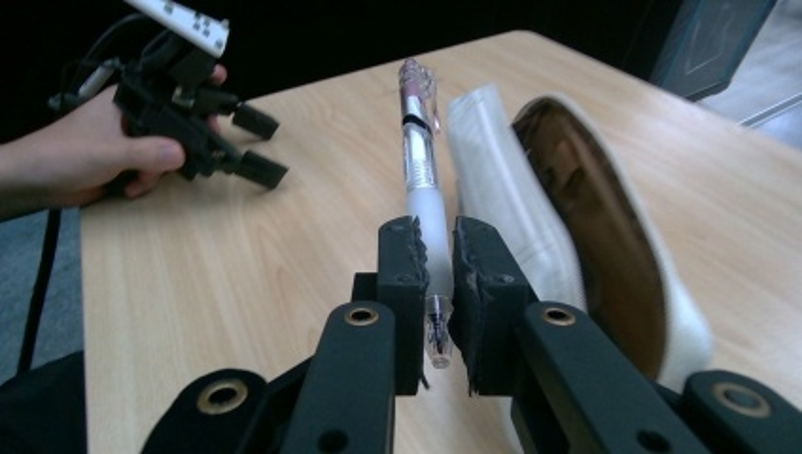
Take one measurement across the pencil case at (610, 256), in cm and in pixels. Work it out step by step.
True span ≈ 18.4 cm
Endpoints: (460, 96), (708, 362)
Apparent span = √((708 - 460)² + (362 - 96)²) = 364 px
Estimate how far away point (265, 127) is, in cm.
39.9
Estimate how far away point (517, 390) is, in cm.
7.7
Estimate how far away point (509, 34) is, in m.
0.597
